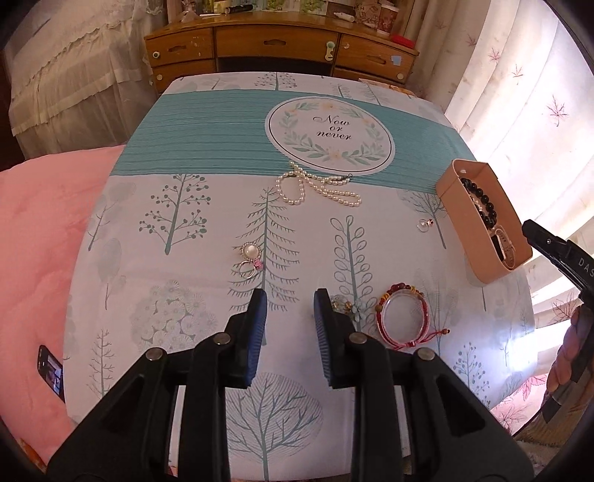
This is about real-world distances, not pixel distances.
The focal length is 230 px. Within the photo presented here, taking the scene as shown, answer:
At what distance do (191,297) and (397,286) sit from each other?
198 mm

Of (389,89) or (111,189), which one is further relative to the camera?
(389,89)

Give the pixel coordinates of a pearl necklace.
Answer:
[316, 185]

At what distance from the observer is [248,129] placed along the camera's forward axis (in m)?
0.305

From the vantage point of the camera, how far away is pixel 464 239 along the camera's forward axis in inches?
9.39

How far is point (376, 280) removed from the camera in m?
0.211

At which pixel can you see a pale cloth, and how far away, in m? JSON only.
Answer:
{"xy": [178, 230], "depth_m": 0.219}

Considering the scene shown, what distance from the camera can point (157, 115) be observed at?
32.1 cm

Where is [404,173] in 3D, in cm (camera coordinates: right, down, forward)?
(16.3, -8.5, 29.2)

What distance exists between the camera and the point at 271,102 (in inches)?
13.73

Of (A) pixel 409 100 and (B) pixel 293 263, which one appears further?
(A) pixel 409 100

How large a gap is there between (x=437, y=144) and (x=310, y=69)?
71.0 centimetres

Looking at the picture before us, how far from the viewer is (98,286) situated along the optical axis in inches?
6.92

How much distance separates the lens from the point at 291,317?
0.619 ft

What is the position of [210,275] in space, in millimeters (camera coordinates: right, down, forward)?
(-75, 40, 200)

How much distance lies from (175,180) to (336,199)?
194 mm

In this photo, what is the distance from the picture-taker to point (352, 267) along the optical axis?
0.708ft

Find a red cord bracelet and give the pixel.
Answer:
(403, 315)

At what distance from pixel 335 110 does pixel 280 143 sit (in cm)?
14.2

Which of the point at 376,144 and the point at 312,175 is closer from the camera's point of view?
the point at 312,175
